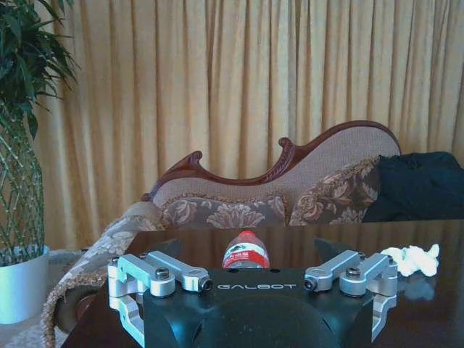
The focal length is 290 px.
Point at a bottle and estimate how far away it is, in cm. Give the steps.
Location: (245, 254)
Edge pixels: (226, 249), (266, 249)
Span in the image = 266 − 226 = 40 px
Actual span ≈ 5.5 cm
Depth = focal length × actual span / span in the image = 290 × 5.5 / 40 = 39.9 cm
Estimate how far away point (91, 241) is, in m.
2.259
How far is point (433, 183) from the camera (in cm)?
123.1
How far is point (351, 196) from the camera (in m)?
1.587
